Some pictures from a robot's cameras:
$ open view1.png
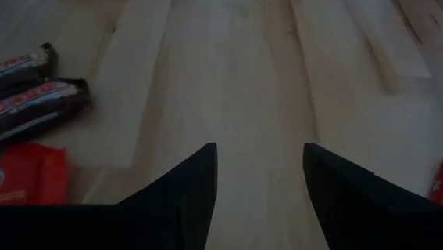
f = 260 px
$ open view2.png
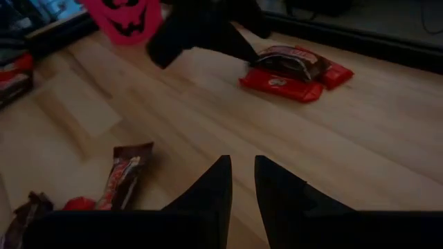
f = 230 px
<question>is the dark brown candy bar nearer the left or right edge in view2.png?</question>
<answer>Right.</answer>
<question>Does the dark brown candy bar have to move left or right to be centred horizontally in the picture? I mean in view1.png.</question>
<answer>Right.</answer>
